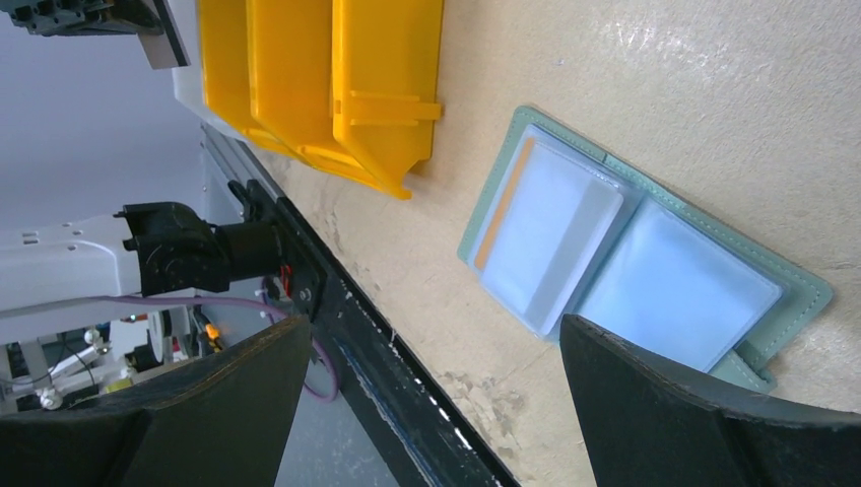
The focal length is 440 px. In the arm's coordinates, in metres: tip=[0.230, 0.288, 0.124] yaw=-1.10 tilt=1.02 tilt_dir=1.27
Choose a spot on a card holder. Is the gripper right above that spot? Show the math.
Card holder: at (587, 244)
Spot straight below the gripper: (596, 278)
Offset right in the picture ≈ -0.005 m
Offset up in the picture ≈ 0.017 m
Picture right, in the arm's axes = (cos(yaw), sin(yaw)) = (cos(-1.10), sin(-1.10)) = (0.454, -0.891)
Picture up, in the arm's axes = (-sin(yaw), cos(yaw)) = (0.891, 0.454)
Move = offset right × picture right + offset up × picture up = -0.005 × (0.454, -0.891) + 0.017 × (0.891, 0.454) = (0.013, 0.012) m
New position = tip + move = (0.230, 0.288) + (0.013, 0.012) = (0.243, 0.300) m
Length of the move = √(0.013² + 0.012²) = 0.018 m
Lined up (within 0.02 m)? 0.018 < 0.02, so yes
